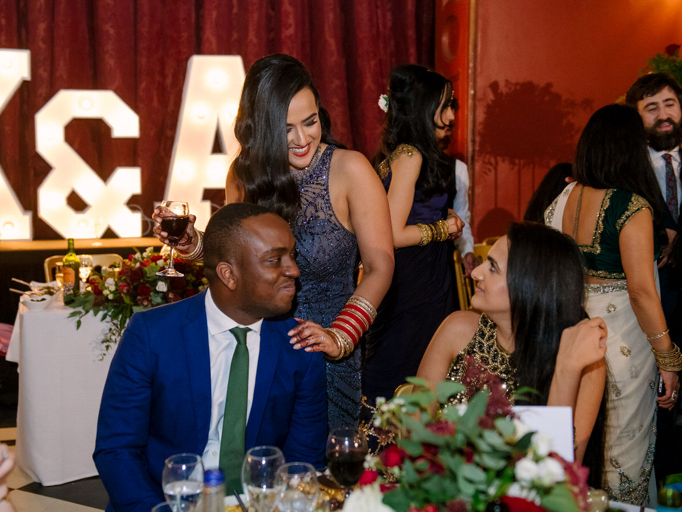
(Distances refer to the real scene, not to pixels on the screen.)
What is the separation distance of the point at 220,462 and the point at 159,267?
5.99 ft

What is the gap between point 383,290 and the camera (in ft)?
6.88

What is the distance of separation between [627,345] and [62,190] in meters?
4.98

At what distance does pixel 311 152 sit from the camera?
2.08 meters

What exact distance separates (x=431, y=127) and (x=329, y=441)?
1.99 meters

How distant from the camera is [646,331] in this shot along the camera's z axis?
8.06ft

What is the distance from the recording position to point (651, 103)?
3.64m

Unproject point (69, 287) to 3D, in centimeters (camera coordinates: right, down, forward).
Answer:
(-138, 16, 334)

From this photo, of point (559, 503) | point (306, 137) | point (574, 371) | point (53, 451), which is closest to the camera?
point (559, 503)

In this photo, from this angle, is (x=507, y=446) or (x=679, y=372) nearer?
(x=507, y=446)

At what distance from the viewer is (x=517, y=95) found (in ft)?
17.5

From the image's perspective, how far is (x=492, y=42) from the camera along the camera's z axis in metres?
5.20

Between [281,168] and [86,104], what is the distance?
4.46 m

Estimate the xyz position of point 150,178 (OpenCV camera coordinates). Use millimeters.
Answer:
(-1782, -725, 6161)

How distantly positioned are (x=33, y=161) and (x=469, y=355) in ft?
17.0

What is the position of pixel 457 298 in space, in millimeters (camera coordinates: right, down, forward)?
(771, 280, 4405)

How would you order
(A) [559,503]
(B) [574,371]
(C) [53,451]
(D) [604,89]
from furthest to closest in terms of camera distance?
1. (D) [604,89]
2. (C) [53,451]
3. (B) [574,371]
4. (A) [559,503]

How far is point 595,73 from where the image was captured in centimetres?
541

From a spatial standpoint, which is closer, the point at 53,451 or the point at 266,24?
the point at 53,451

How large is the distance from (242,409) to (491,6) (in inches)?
173

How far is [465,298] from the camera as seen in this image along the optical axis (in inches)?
160

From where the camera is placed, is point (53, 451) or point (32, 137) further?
point (32, 137)

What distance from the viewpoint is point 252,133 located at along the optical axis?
6.64ft
